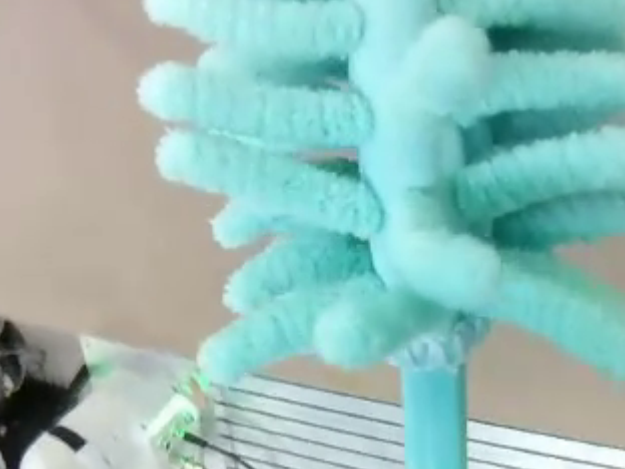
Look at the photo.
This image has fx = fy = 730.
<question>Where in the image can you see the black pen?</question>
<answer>not in the image</answer>
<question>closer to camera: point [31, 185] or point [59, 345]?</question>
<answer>point [31, 185]</answer>
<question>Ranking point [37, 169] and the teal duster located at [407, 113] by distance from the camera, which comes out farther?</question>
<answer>point [37, 169]</answer>
